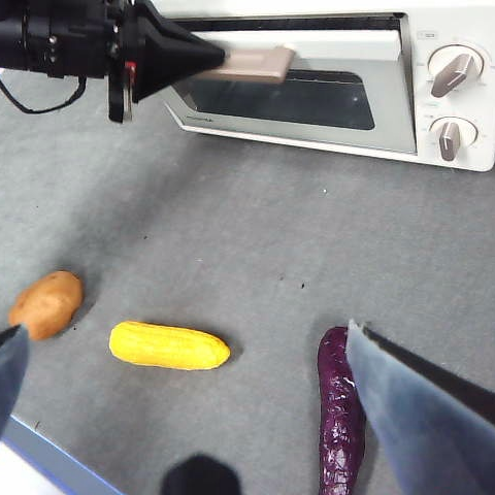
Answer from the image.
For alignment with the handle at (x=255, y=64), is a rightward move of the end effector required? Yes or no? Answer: yes
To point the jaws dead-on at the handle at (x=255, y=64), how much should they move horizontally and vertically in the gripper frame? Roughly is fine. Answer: 5cm right and 7cm up
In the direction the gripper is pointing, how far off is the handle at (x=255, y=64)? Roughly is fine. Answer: 29cm
